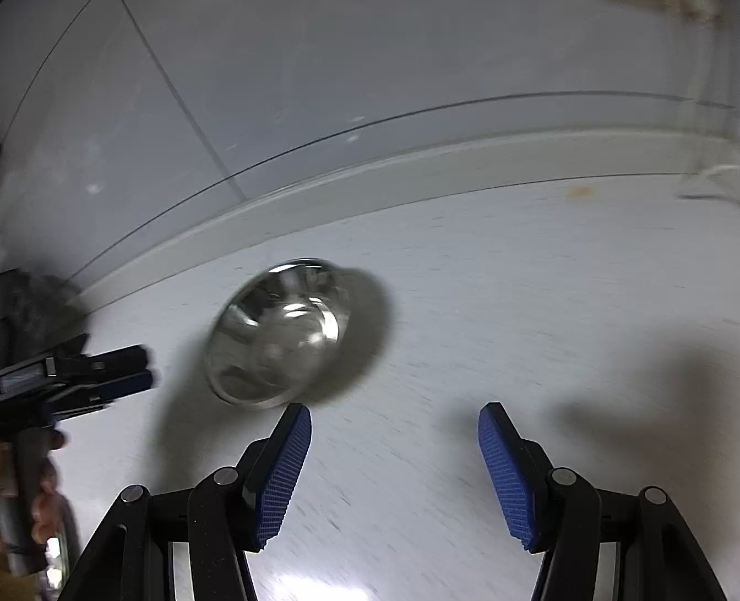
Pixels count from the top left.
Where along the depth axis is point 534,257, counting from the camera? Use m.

0.24 m.

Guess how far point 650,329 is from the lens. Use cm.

17 cm.

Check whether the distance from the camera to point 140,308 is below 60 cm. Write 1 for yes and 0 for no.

1

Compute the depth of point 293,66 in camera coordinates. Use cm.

25 cm.

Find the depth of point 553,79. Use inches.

9 in.

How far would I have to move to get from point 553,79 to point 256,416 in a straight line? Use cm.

38 cm.

